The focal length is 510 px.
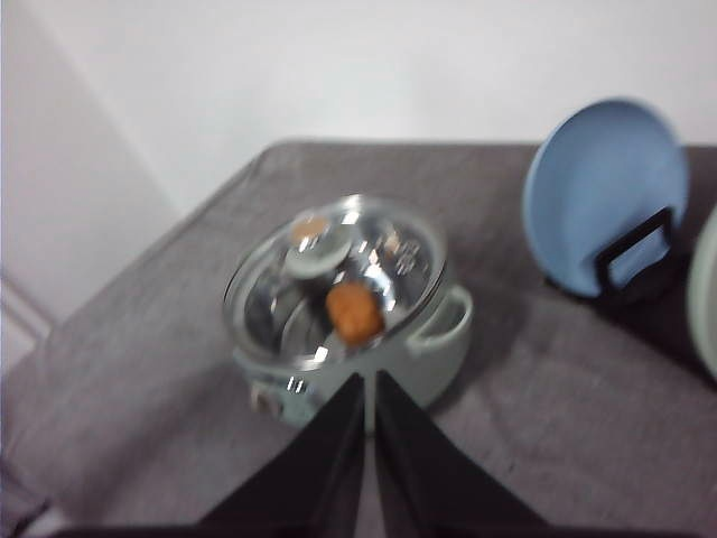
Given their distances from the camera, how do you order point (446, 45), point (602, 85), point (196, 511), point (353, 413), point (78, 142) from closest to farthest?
point (353, 413), point (196, 511), point (602, 85), point (446, 45), point (78, 142)

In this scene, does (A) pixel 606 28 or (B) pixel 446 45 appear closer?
(A) pixel 606 28

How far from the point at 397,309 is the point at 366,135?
1.765 feet

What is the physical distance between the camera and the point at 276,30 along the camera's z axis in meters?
0.955

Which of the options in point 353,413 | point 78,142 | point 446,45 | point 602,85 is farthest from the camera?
point 78,142

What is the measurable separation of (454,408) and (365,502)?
12.4 centimetres

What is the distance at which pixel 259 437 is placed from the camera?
1.843ft

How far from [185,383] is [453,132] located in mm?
605

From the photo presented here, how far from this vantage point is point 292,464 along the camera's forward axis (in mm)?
82

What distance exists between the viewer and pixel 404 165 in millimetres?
903

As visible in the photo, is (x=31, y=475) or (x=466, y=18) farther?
(x=466, y=18)

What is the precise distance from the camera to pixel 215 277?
823mm

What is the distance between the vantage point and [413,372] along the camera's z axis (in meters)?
0.453

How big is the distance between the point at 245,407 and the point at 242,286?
0.155m

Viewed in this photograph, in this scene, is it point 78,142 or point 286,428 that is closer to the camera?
point 286,428

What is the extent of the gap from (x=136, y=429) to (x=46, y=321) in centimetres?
106.6

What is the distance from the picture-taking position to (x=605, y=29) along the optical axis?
665 millimetres

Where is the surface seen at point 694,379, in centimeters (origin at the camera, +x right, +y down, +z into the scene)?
(29.4, 10.1, 46.0)

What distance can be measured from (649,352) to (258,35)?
870 mm

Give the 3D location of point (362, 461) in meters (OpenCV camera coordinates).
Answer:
(-0.001, 0.044, 0.114)

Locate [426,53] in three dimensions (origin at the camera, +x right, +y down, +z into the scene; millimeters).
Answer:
(94, -347, 824)

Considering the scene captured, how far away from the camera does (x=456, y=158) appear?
0.865m

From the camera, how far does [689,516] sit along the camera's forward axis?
1.255 feet
